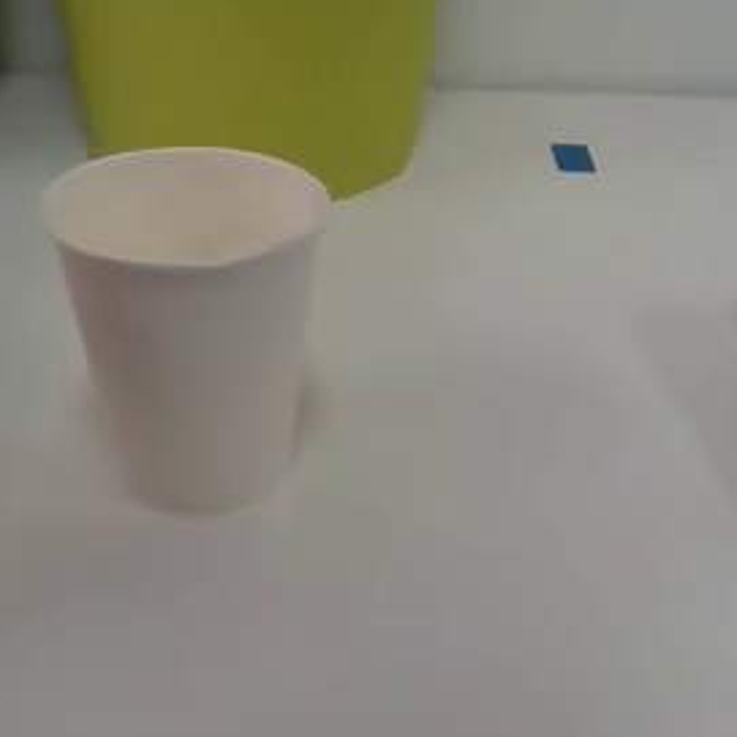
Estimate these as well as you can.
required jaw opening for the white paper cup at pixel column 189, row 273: 6 cm
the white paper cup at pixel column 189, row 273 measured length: 10 cm
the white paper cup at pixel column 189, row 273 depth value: 24 cm
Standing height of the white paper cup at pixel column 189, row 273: 8 cm
